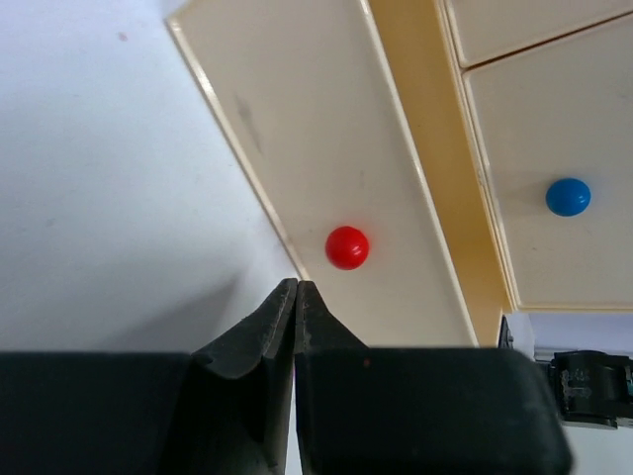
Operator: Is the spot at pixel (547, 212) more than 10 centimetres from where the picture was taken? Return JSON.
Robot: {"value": true}
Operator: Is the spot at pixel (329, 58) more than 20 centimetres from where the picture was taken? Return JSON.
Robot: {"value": false}
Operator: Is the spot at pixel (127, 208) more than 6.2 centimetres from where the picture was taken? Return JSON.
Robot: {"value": true}
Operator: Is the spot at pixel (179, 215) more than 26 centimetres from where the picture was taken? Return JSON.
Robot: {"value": false}
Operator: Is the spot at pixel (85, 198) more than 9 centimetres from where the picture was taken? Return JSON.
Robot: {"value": true}
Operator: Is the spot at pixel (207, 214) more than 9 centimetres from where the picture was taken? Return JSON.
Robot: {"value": true}
